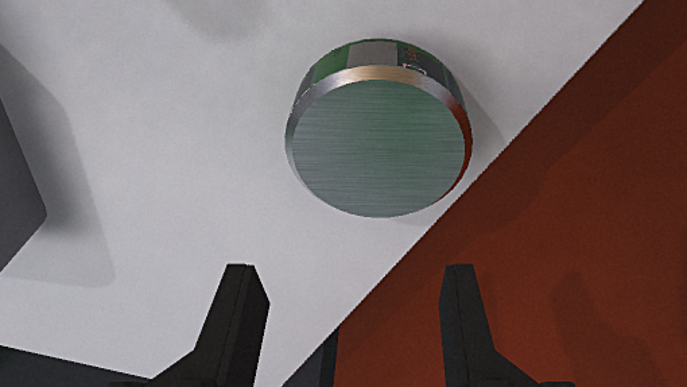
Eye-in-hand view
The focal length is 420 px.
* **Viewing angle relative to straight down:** 43°
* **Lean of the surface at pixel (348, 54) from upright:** 0°
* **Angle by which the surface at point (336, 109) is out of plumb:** 90°
